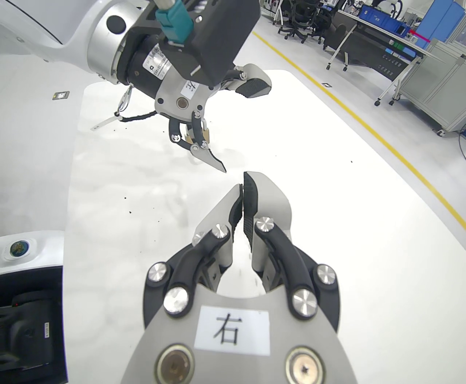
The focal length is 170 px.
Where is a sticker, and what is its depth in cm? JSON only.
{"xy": [155, 60], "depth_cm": 16.2}
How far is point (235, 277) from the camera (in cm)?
20.7
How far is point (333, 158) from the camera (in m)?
0.36
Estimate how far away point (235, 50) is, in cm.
11.5
